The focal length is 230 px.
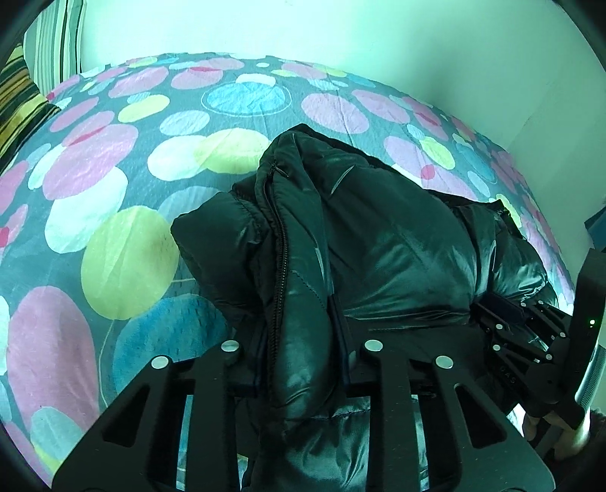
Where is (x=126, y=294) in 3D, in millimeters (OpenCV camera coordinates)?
(-136, 38, 139)

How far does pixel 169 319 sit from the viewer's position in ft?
0.458

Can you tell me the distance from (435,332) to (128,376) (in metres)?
0.224

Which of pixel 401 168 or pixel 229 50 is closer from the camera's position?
pixel 401 168

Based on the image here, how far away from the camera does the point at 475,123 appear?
0.680 meters

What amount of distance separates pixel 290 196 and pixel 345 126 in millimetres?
302

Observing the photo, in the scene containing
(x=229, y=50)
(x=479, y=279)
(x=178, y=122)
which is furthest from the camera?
(x=229, y=50)

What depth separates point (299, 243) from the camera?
11.1 centimetres

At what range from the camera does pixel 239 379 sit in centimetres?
6.3

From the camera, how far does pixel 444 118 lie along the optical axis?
0.592m

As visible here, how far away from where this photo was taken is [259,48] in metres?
0.508

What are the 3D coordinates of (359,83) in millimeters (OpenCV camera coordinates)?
(154, -448, 528)

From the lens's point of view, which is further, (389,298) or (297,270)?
(389,298)

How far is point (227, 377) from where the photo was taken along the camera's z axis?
0.061m

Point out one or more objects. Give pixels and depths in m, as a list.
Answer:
- shiny black puffer jacket (397, 245): 0.152 m
- bed cover (113, 181): 0.191 m

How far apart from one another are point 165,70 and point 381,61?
625 mm

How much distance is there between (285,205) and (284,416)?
99 millimetres

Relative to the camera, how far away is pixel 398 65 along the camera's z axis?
545mm
